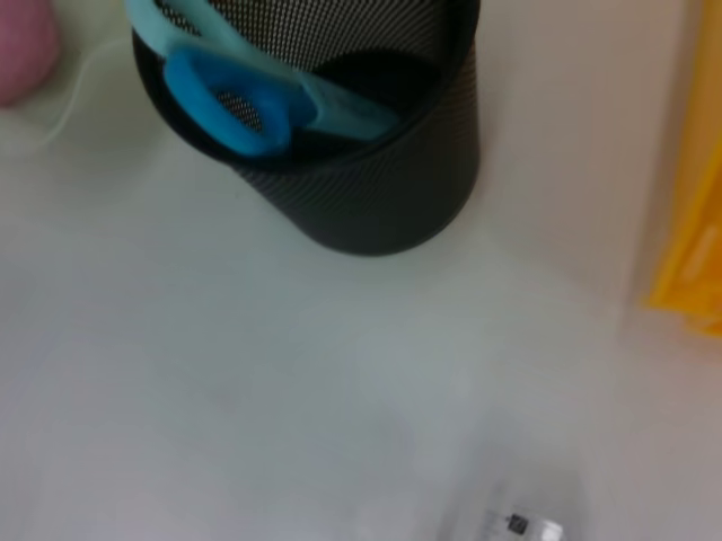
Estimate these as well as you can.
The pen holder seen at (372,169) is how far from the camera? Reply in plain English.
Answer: From the viewpoint of this photo, the pen holder seen at (372,169) is 16.5 centimeters away.
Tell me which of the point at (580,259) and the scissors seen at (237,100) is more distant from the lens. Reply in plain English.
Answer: From the camera's viewpoint, the farther of the point at (580,259) and the scissors seen at (237,100) is the point at (580,259).
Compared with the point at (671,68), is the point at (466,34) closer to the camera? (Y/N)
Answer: Y
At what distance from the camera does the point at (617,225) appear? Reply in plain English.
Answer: In this image, the depth of the point at (617,225) is roughly 23.8 centimeters.
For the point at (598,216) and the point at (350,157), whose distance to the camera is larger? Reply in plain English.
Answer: From the camera's viewpoint, the farther of the point at (598,216) and the point at (350,157) is the point at (598,216).
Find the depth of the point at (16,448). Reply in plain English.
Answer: The point at (16,448) lies at roughly 25.9 centimeters from the camera.
